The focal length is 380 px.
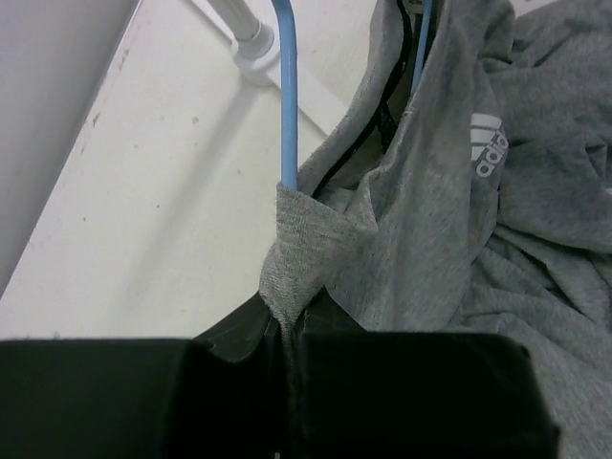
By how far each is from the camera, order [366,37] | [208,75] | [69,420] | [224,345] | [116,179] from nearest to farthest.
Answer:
[69,420] < [224,345] < [366,37] < [208,75] < [116,179]

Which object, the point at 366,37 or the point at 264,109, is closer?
the point at 366,37

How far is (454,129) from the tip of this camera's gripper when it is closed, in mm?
144

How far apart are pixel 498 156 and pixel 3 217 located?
555mm

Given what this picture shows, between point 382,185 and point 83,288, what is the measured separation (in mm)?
390

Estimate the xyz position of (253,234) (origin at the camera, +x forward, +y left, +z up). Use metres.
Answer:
(0.341, 0.050, -0.003)

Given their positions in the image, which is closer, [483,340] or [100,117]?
[483,340]

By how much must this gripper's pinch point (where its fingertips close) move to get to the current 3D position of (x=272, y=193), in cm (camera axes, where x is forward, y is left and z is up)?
(19.1, 2.7, 5.1)

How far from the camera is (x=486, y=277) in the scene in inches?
9.76

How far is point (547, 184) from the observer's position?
9.55 inches

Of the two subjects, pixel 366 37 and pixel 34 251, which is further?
pixel 34 251

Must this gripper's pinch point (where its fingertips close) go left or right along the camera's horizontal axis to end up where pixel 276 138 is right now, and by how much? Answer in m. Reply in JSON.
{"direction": "left", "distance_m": 0.023}

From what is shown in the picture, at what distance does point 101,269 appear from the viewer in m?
0.407

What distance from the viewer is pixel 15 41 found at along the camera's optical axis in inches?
15.94

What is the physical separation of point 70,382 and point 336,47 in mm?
357

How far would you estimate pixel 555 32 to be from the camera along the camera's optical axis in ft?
0.869

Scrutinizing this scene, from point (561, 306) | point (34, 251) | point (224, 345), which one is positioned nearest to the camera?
point (224, 345)

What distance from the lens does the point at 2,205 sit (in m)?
0.457

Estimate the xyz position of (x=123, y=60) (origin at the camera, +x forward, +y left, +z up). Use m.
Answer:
(0.441, 0.220, 0.203)

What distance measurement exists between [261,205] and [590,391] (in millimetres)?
268

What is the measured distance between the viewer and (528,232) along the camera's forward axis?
9.25 inches

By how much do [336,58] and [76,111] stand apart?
35.7 cm

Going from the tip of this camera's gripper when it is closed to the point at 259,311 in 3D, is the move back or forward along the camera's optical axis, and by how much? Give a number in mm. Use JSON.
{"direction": "back", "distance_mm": 53}

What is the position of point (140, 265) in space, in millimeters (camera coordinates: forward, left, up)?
(387, 176, -35)

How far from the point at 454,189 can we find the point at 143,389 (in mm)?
212

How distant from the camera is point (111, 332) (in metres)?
0.388

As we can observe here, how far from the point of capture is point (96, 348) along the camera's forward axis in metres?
0.034
